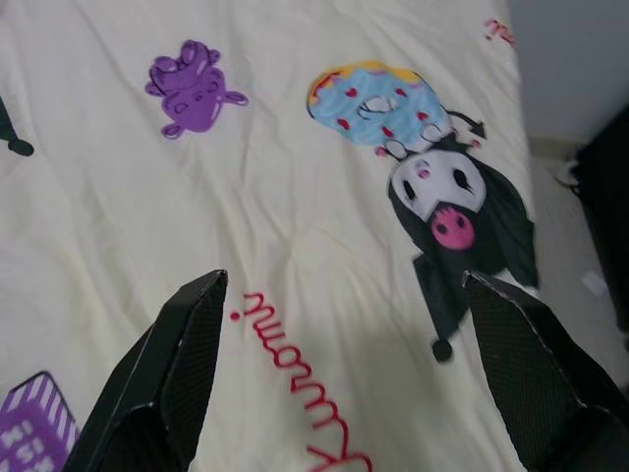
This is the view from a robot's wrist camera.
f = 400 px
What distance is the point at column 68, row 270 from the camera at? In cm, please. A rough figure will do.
approx. 31 centimetres
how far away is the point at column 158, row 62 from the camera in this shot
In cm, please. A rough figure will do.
approx. 43 centimetres
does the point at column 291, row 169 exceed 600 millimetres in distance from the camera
no
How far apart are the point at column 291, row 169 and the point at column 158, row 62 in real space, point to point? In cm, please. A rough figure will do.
approx. 20 centimetres
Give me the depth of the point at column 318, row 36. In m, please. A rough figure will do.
approx. 0.46 metres
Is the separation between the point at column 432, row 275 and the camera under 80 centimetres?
yes
